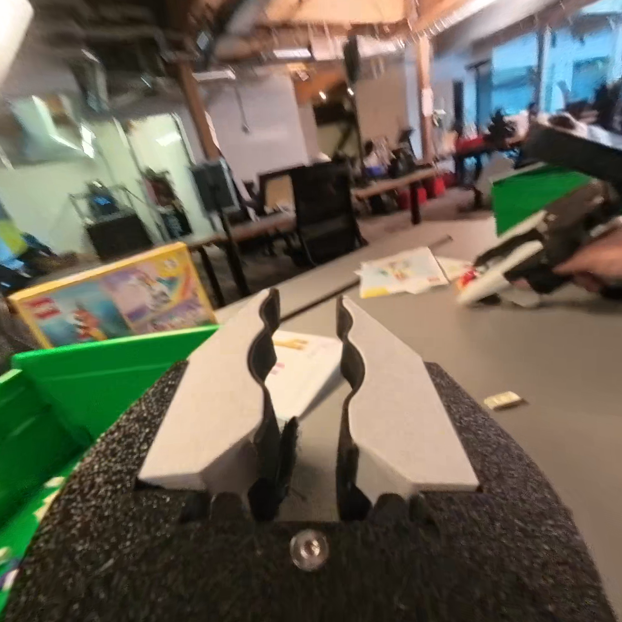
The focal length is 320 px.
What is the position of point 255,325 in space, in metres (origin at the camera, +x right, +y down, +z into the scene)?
(-0.019, 0.005, 0.110)

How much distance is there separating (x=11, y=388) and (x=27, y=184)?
637.0cm

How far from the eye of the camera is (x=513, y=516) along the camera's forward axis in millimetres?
56

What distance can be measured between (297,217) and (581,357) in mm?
2025

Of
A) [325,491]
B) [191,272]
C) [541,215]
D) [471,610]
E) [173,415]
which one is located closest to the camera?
[471,610]

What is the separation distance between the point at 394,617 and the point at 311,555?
0.58 inches

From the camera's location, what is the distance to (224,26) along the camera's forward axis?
3843mm

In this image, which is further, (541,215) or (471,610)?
(541,215)

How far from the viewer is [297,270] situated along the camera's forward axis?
3723 millimetres

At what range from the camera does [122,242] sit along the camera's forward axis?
2833mm

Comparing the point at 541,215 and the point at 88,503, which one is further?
the point at 541,215

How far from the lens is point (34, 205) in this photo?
487.3 cm

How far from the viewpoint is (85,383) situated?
269mm

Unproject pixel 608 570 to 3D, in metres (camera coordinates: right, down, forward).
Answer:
(0.132, 0.116, 0.135)

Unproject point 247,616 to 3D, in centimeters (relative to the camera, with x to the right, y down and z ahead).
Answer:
(-0.9, 4.1, 4.0)

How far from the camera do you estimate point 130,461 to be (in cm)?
6.4

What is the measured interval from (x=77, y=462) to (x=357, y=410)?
0.33 m

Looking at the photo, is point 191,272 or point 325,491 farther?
point 191,272

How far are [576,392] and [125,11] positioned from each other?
5.44m

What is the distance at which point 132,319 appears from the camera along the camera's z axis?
393 millimetres

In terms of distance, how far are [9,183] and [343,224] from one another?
211.56 inches

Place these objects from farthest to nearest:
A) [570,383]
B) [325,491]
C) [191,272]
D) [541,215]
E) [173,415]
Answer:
[191,272] → [541,215] → [570,383] → [325,491] → [173,415]

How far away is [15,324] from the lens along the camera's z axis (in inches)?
19.94
